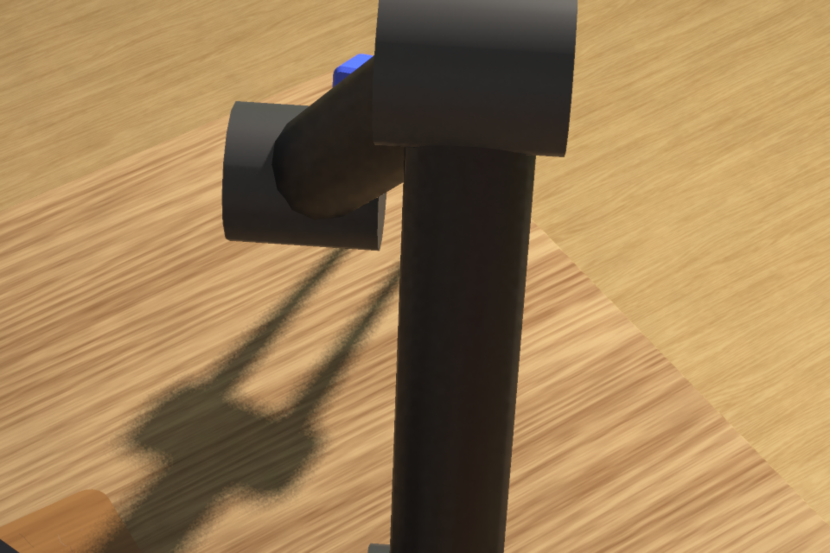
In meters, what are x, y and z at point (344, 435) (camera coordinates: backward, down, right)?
(-1.247, 0.103, -0.046)

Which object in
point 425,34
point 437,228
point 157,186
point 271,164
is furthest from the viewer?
point 157,186

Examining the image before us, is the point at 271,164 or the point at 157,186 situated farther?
the point at 157,186

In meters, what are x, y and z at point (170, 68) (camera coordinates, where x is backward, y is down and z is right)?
(-2.768, -0.299, -0.351)

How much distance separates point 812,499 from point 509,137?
1568mm

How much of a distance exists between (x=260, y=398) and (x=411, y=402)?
0.379m

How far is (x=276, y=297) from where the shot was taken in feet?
4.352

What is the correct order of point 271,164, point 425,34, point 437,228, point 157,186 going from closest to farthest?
point 425,34, point 437,228, point 271,164, point 157,186

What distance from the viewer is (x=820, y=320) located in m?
2.466

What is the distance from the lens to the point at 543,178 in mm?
2631

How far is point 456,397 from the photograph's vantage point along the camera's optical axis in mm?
888

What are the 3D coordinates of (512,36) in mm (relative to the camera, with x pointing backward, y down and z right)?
(-786, -98, 40)

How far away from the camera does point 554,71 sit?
30.90 inches

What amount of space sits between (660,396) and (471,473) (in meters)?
0.383

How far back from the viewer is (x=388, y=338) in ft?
4.277

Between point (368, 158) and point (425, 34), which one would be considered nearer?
point (425, 34)

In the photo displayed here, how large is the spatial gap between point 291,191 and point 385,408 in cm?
30.9

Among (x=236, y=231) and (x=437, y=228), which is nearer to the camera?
(x=437, y=228)

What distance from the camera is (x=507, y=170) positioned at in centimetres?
82.4

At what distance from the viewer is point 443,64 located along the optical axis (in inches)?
30.97

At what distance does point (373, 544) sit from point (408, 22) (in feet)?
1.087

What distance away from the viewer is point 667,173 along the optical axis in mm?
2642

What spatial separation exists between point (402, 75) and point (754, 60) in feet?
6.850
